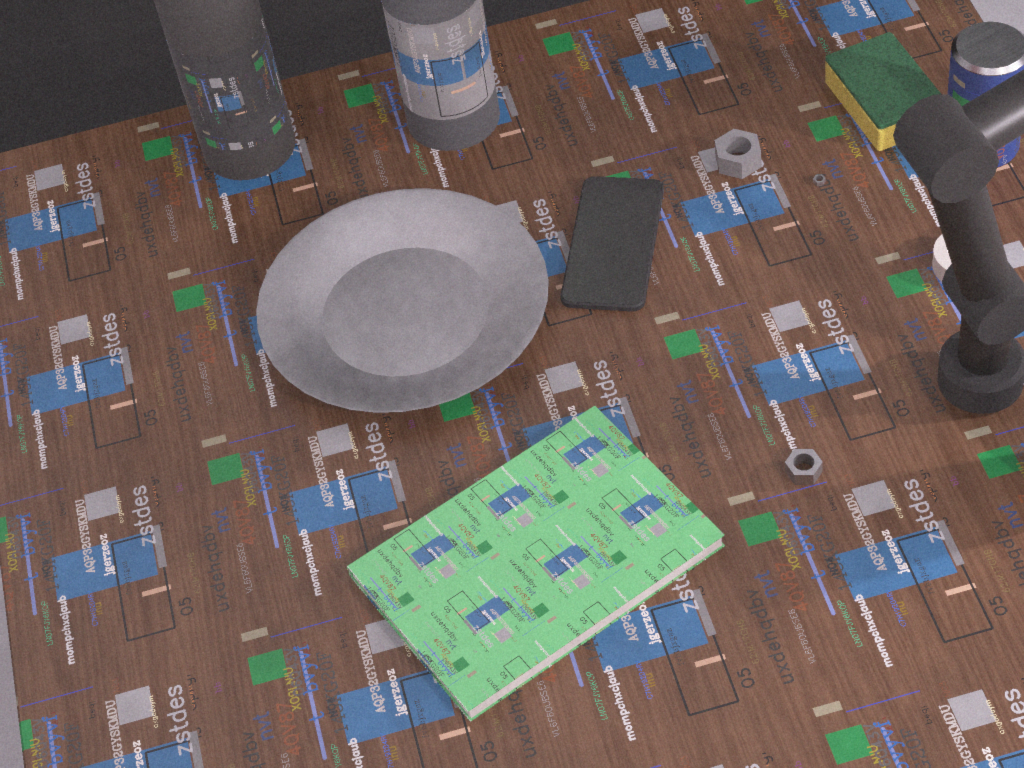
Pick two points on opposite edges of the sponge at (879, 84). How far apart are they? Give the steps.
True size ≈ 7.6 cm
Opposite edges: (847, 110), (912, 58)
Apparent size = √((912 - 847)² + (110 - 58)²) = 83 px
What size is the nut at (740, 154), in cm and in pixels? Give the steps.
True size ≈ 4.0 cm
Opposite edges: (715, 154), (760, 154)
Apparent size = 760 - 715 = 45 px
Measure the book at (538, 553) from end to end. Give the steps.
True size ≈ 24.6 cm
Opposite edges: (407, 645), (659, 471)
Apparent size = √((659 - 407)² + (645 - 471)²) = 306 px
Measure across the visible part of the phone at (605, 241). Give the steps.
True size ≈ 7.3 cm
Opposite edges: (572, 236), (653, 250)
Apparent size = √((653 - 572)² + (250 - 236)²) = 82 px
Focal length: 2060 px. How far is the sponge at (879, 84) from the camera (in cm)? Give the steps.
Depth = focal length × true size / apparent size = 2060 × 7.6 / 83 = 188.6 cm
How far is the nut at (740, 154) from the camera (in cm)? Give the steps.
Depth = focal length × true size / apparent size = 2060 × 4.0 / 45 = 183.1 cm
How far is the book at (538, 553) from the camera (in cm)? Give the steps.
Depth = focal length × true size / apparent size = 2060 × 24.6 / 306 = 165.6 cm
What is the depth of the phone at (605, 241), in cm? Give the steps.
Depth = focal length × true size / apparent size = 2060 × 7.3 / 82 = 183.4 cm
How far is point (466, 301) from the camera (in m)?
1.787
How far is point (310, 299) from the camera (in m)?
1.803
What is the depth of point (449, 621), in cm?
157.2
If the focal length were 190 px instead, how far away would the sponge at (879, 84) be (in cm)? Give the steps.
Depth = focal length × true size / apparent size = 190 × 7.6 / 83 = 17.4 cm
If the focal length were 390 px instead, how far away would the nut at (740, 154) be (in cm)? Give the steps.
Depth = focal length × true size / apparent size = 390 × 4.0 / 45 = 34.7 cm
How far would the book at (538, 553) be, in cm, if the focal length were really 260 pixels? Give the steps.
Depth = focal length × true size / apparent size = 260 × 24.6 / 306 = 20.9 cm
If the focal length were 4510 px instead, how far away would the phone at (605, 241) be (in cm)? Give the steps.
Depth = focal length × true size / apparent size = 4510 × 7.3 / 82 = 401.5 cm
